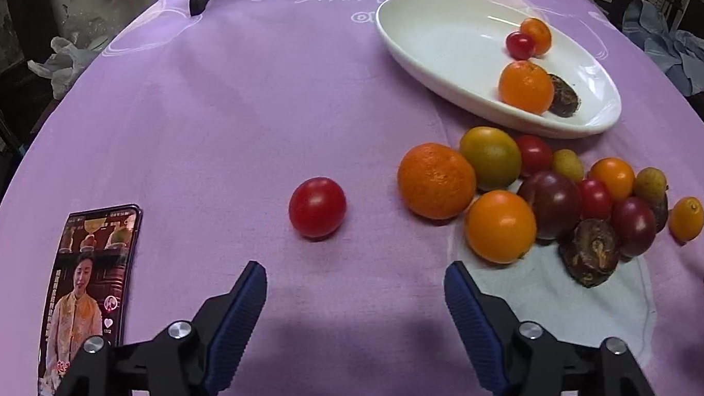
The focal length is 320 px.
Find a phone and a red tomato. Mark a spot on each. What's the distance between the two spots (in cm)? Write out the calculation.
Phone: pixel (93, 240), depth ≈ 15.0 cm
Red tomato: pixel (317, 209), depth ≈ 15.3 cm
Offset in the image plane ≈ 15.0 cm
Depth offset = 15.3 − 15.0 = 0.3 cm
Distance = √(offset in the image plane² + depth offset²) = √(15.0² + 0.3²) = 15.0 cm
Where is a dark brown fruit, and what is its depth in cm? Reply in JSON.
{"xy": [590, 256], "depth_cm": 13.8}
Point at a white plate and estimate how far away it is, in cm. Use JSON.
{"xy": [446, 39], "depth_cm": 29.6}
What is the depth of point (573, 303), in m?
0.139
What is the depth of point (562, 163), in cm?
17.8
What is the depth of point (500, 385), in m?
0.059
